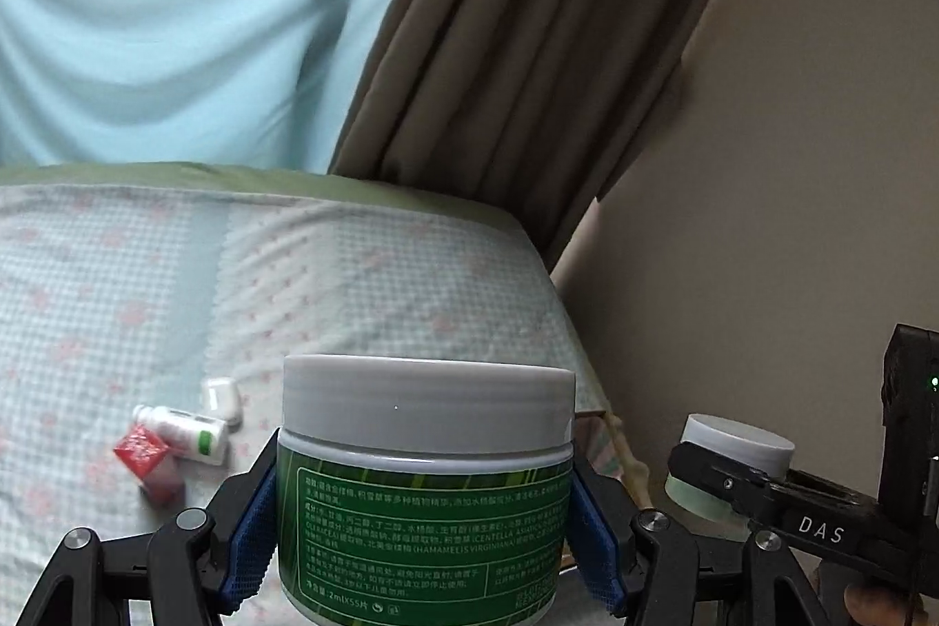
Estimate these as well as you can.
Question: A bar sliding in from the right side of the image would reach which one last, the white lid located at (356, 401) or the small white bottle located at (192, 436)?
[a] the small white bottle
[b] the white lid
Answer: [a]

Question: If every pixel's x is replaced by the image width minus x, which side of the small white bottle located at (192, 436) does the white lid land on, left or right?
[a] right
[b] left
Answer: [b]

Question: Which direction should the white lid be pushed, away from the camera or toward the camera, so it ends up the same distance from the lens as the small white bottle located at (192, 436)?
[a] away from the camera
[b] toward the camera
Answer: [a]

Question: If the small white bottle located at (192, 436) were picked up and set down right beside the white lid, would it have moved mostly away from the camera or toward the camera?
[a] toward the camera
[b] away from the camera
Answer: [a]

